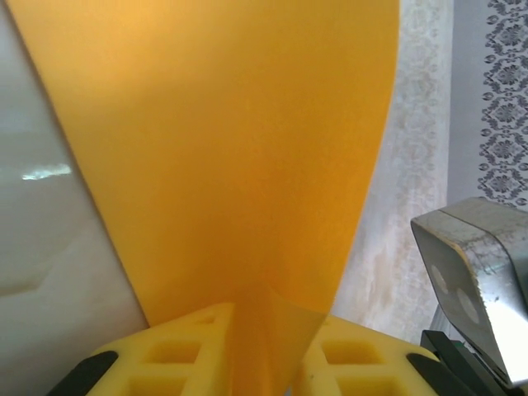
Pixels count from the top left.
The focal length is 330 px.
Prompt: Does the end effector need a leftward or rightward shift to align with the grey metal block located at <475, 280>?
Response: For the grey metal block located at <475, 280>, it's right.

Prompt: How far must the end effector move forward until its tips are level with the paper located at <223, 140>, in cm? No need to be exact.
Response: 3 cm from the fingertips.

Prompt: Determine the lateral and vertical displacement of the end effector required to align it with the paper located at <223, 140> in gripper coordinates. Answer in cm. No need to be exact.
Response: To line the gripper up with the paper located at <223, 140> in its own frame, it should move 1 cm to the left and 5 cm up.

